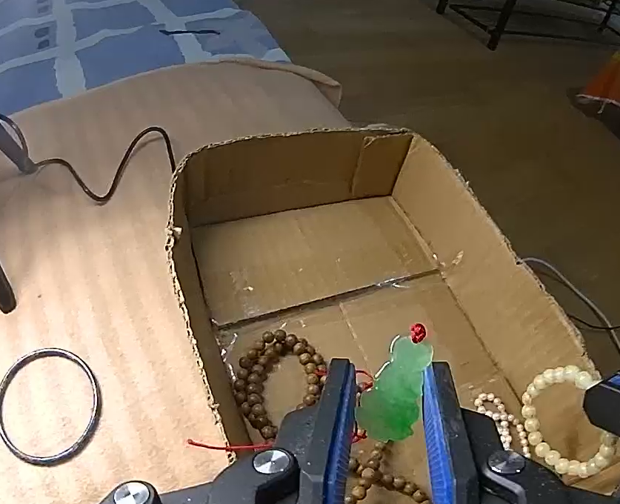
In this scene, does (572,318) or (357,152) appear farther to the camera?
(572,318)

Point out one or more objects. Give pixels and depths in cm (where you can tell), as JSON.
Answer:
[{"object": "dark bangle", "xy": [48, 407]}, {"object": "green jade pendant", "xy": [398, 397], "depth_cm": 11.7}, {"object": "small pearl strand", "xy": [492, 414]}, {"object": "open cardboard box", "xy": [304, 177], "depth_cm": 31.0}]

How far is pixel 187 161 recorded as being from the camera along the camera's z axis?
261mm

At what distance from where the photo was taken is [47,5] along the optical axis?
595mm

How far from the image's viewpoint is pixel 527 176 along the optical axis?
0.977 meters

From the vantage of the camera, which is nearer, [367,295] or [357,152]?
[367,295]

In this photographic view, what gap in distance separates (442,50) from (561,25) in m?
1.147

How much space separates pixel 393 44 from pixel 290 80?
1.047 metres

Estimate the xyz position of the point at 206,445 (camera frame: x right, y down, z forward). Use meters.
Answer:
(-0.057, 0.099, 0.219)

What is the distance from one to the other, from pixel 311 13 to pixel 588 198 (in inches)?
42.33

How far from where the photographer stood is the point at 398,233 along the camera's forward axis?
12.63 inches

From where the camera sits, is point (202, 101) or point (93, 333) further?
point (202, 101)

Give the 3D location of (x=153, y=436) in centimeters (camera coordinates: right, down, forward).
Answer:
(-8.6, 9.6, 21.9)

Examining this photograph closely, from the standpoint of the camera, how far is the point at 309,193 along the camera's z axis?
32.0 centimetres

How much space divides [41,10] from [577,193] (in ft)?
3.921

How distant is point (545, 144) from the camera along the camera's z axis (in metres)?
1.091

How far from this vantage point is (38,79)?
1.452 feet

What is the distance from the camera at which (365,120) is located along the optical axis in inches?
40.63
